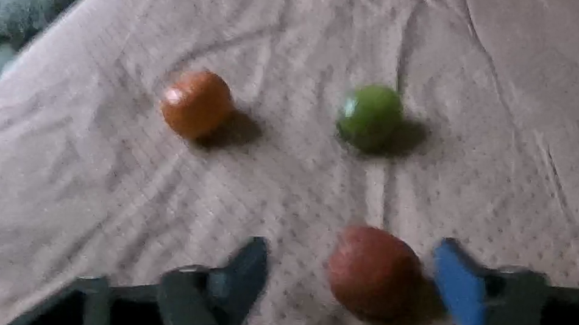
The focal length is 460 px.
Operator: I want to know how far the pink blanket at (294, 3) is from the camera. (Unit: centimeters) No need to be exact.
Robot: 34 centimeters.
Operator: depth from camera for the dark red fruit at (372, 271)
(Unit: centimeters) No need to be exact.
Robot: 16 centimeters.
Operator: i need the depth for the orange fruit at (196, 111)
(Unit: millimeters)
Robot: 231 millimeters.
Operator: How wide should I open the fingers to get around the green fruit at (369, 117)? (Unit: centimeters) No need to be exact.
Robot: 3 centimeters.
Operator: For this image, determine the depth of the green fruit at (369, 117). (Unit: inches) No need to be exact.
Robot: 9 inches.
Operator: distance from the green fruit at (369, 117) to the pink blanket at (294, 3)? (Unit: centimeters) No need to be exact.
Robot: 16 centimeters.
